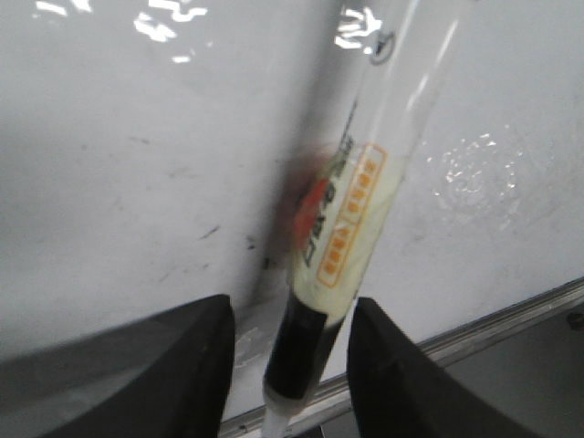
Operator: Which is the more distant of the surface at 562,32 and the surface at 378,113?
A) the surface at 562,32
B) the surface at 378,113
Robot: A
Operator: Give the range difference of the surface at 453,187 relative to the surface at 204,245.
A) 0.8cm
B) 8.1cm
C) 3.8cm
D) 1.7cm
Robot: C
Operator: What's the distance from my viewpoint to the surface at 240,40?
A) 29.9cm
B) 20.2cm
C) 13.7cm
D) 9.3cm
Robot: D
